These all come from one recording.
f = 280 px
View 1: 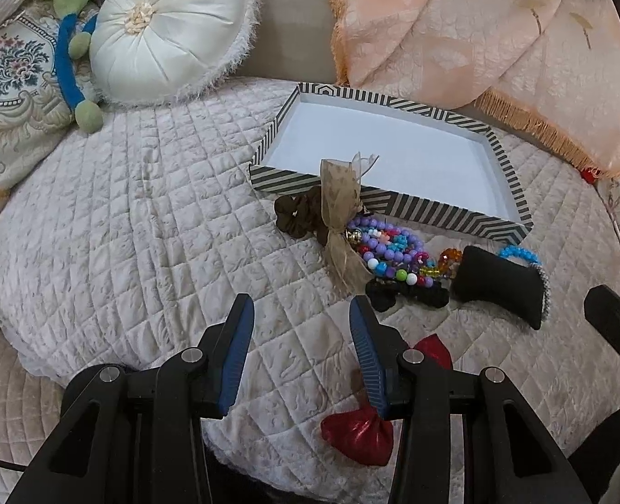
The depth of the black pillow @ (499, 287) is 21 cm.
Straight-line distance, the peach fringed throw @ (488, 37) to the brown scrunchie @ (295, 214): 48 cm.
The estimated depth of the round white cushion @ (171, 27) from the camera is 33 cm.
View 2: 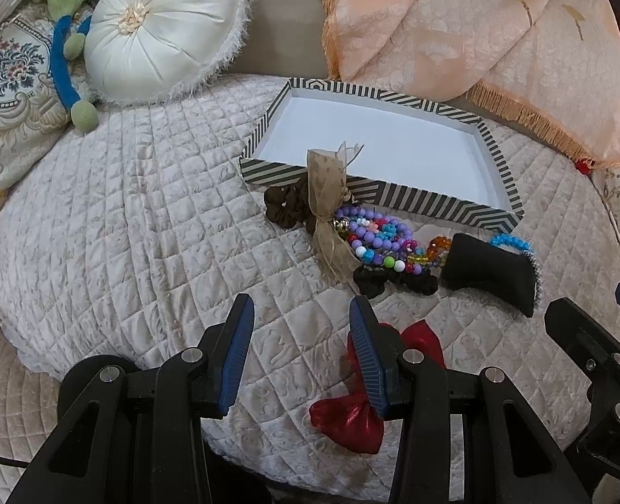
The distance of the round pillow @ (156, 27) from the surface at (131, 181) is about 31 cm.
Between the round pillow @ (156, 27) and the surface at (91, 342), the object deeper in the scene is the round pillow @ (156, 27).
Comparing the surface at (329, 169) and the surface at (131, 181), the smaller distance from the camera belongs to the surface at (329, 169).
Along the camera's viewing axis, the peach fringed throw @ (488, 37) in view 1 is 32 cm out.
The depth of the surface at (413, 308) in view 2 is 23 cm.
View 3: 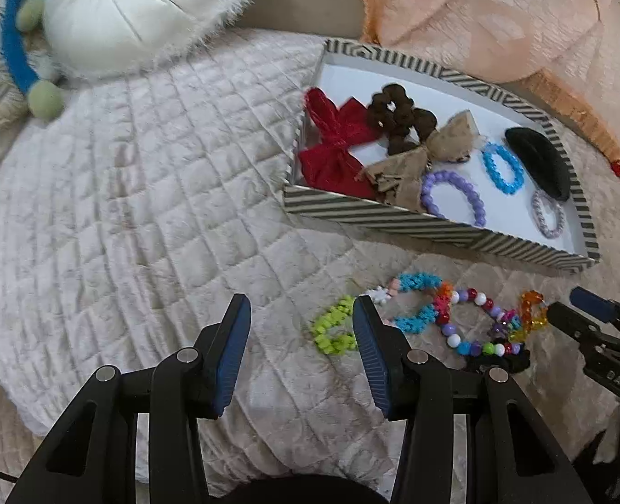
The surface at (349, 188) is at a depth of 20 cm.
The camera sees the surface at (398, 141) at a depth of 23 cm.
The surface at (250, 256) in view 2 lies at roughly 25 cm from the camera.
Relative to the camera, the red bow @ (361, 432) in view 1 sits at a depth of 16 cm.
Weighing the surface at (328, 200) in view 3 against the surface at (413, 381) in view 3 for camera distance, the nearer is the surface at (413, 381) in view 3.
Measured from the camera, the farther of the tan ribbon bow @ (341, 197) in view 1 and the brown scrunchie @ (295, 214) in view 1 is the brown scrunchie.
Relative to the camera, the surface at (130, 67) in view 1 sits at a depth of 35 cm.
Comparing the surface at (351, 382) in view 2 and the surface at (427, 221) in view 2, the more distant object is the surface at (427, 221) in view 2.
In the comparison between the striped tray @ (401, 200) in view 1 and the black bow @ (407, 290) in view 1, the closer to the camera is the black bow.
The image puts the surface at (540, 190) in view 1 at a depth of 34 cm.
